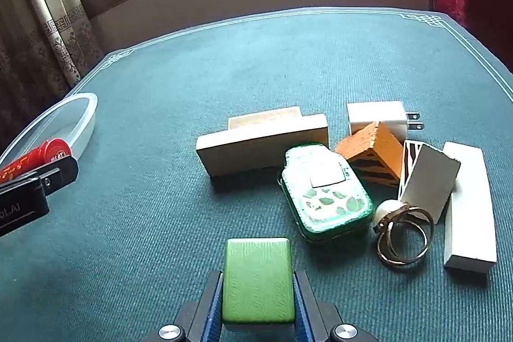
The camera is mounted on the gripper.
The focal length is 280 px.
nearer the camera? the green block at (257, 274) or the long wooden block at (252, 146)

the green block

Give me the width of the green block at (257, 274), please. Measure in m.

0.028 m

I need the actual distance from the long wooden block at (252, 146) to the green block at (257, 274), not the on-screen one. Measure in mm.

97 mm

